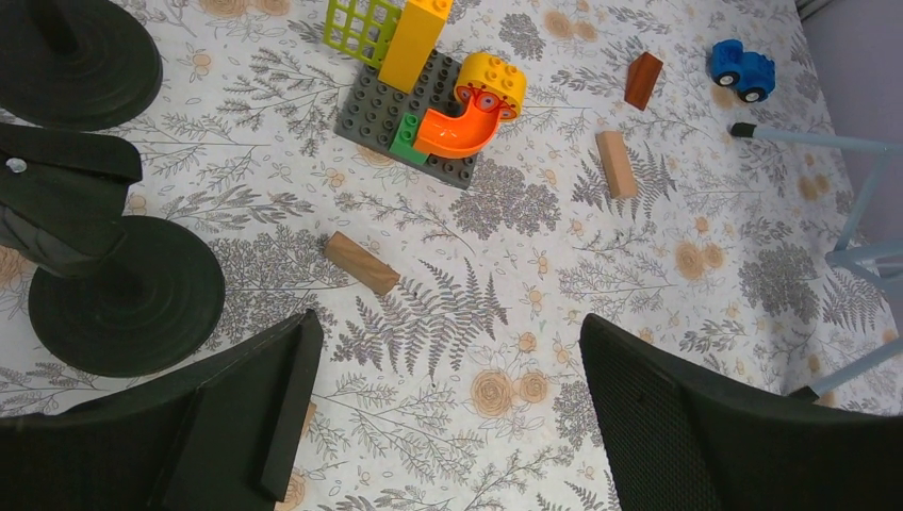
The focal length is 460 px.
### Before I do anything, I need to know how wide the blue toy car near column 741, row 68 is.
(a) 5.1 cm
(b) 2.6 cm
a

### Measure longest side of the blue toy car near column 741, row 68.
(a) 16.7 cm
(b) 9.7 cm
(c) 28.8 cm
b

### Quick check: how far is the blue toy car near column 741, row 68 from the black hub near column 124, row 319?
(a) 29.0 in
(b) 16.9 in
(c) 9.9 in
a

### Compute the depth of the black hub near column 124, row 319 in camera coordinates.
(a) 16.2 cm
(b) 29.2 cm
b

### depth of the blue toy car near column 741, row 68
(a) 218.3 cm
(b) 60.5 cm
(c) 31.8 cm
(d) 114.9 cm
b

